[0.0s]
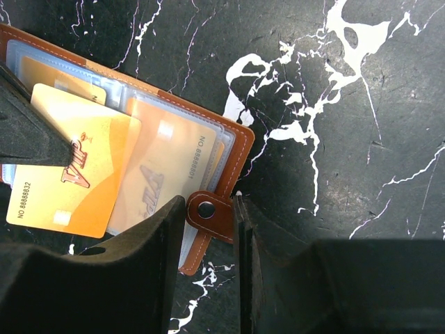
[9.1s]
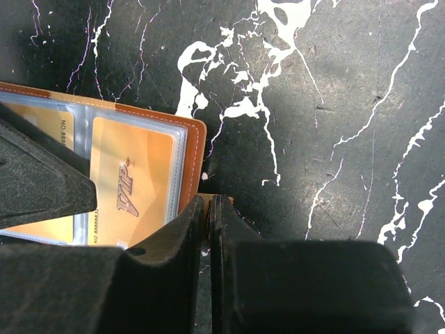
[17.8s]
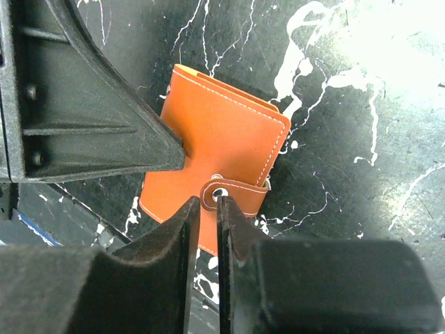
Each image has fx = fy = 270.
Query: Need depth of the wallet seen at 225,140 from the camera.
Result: Roughly 15.8 cm.
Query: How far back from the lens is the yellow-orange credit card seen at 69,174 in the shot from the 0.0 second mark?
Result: Roughly 15.4 cm.
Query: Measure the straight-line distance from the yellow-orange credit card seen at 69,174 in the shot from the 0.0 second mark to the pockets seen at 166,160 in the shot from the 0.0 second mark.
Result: Roughly 5.7 cm.
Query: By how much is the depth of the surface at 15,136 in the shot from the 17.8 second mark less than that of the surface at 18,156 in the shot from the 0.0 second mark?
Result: 2.7 cm.
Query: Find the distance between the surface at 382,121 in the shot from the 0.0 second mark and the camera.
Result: Roughly 12.8 cm.
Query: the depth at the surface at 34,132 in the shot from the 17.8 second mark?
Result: Roughly 11.3 cm.
